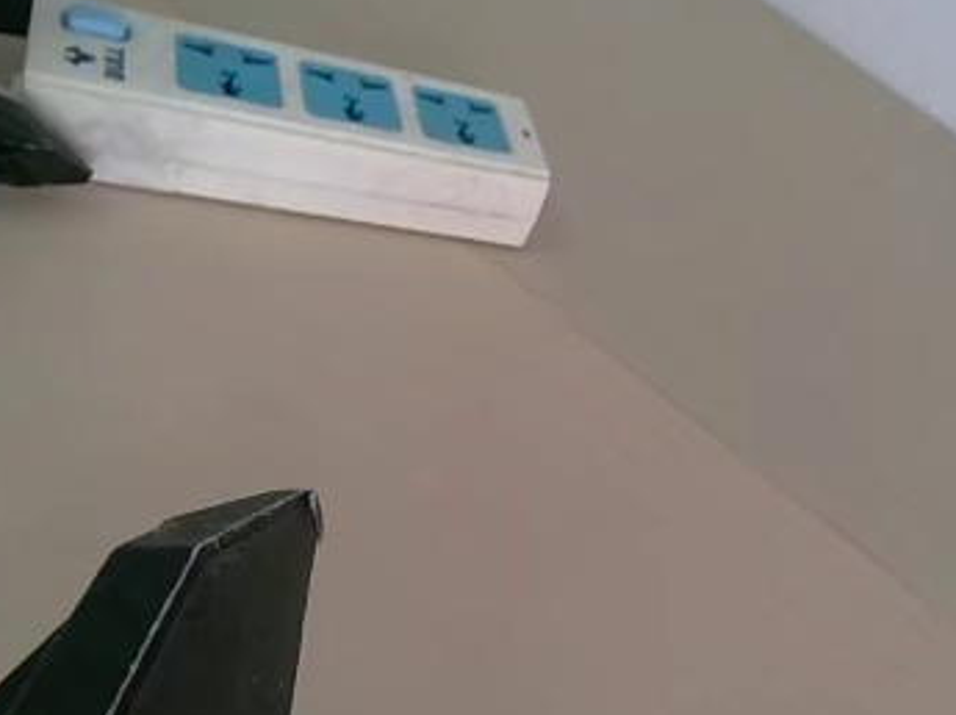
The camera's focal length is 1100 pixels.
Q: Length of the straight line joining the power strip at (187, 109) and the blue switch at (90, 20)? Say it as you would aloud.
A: Five centimetres
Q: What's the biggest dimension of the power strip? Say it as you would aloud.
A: Seventeen centimetres
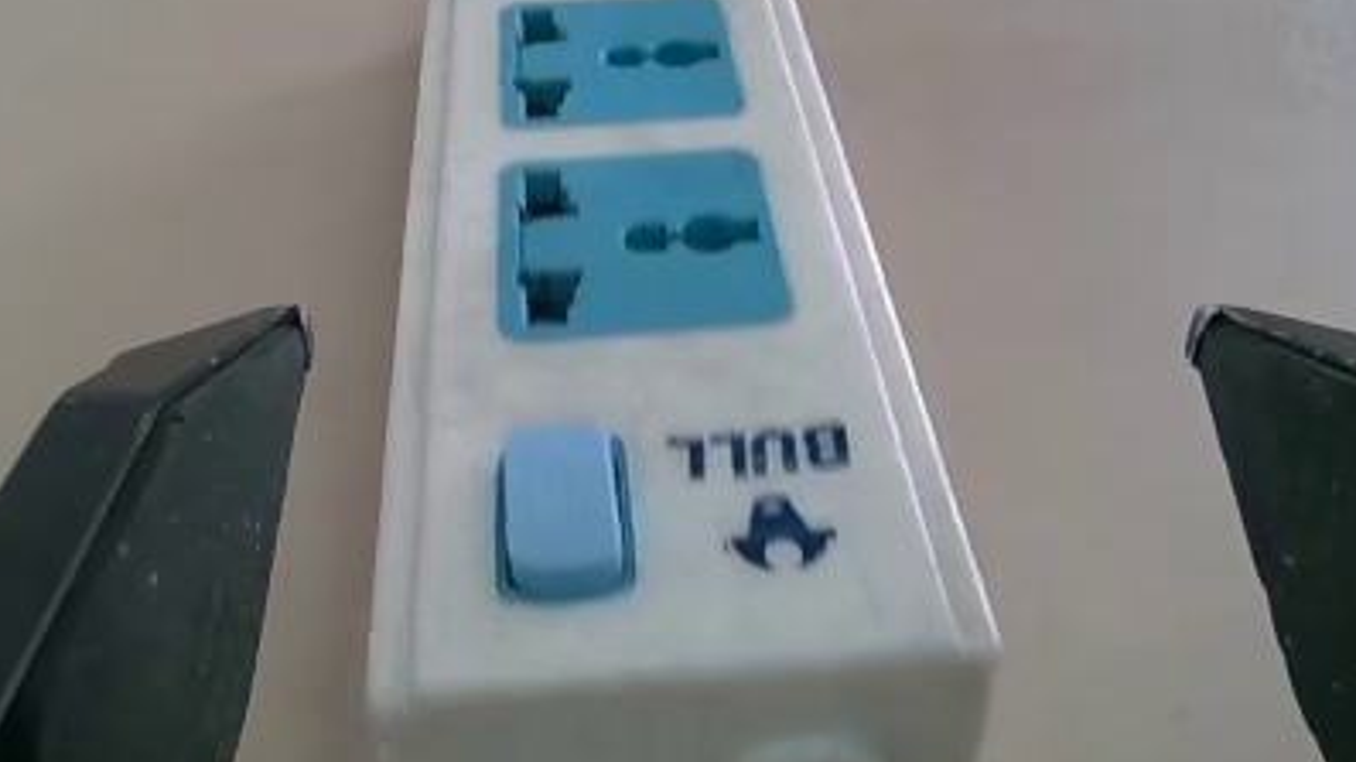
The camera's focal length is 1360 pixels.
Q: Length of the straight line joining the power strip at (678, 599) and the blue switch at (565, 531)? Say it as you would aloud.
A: One centimetre
